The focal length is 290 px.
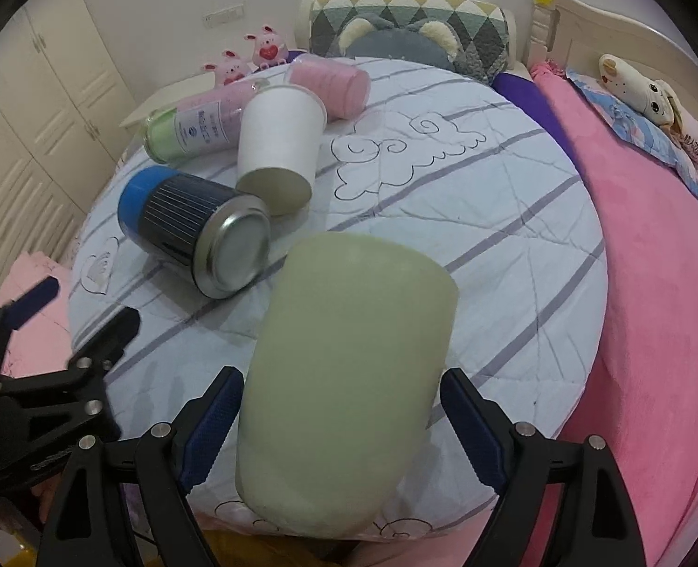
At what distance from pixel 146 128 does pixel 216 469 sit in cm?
30.9

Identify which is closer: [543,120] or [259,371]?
[259,371]

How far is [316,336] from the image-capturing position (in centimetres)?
9.1

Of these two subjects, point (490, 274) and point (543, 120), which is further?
point (543, 120)

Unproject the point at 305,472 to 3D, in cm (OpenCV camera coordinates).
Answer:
(-1.4, 6.3, 8.0)

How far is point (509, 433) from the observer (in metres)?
0.067

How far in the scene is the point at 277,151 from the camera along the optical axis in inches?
6.35

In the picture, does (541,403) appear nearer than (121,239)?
Yes

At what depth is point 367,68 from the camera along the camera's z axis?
319 mm

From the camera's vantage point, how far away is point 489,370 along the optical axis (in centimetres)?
13.5

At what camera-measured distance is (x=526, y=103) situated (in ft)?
1.700

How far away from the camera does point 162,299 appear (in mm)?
175

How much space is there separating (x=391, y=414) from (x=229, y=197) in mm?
128

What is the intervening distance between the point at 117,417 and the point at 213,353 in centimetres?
9.8

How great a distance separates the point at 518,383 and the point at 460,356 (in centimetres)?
3.8

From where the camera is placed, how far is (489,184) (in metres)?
0.196

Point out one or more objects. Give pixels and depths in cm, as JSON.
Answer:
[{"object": "pale green cup", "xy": [345, 387], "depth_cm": 8.6}, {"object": "pink container", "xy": [331, 84], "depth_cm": 21.4}]

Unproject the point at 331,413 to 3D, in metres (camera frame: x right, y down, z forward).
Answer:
(-0.005, 0.041, 0.084)
